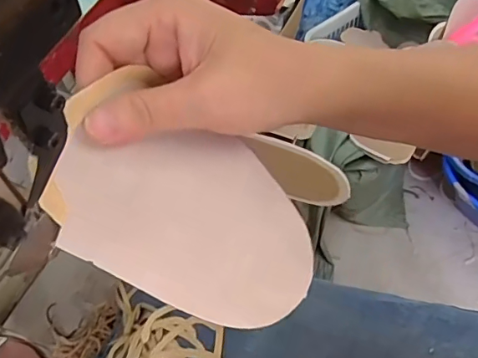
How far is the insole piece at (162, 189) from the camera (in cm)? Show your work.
Opposite edges: (66, 138), (312, 267)
Actual span ≈ 12.1 cm
Span in pixels = sqrt((312 - 66)^2 + (267 - 138)^2) = 278 px
Focal length ≈ 480 px
Depth = focal length * actual span / span in pixels = 480 * 12.1 / 278 = 20.9 cm
